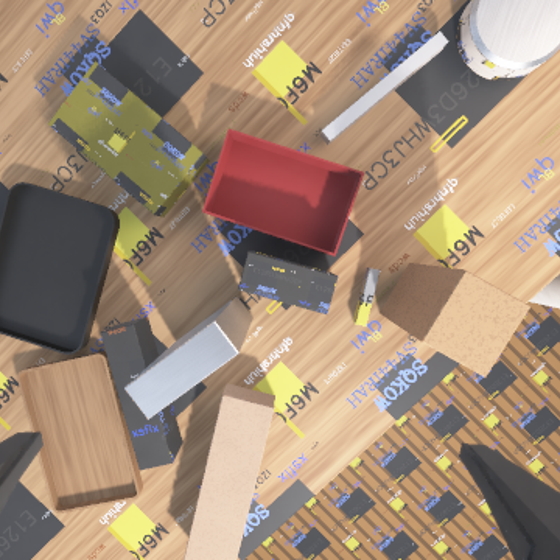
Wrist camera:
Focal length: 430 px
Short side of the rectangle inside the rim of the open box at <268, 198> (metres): 0.07 metres
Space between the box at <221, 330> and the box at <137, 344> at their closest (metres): 0.02 metres
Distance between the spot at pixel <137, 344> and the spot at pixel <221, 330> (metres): 0.14 metres
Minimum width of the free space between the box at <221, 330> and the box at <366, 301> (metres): 0.10 metres
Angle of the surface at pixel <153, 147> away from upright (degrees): 90°
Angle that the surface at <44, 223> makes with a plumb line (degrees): 90°
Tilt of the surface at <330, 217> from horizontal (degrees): 0°
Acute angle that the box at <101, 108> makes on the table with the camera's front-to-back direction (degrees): 52°
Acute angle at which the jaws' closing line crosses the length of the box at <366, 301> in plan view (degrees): 79°
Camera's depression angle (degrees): 86°
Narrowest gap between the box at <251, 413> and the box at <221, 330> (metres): 0.04 metres
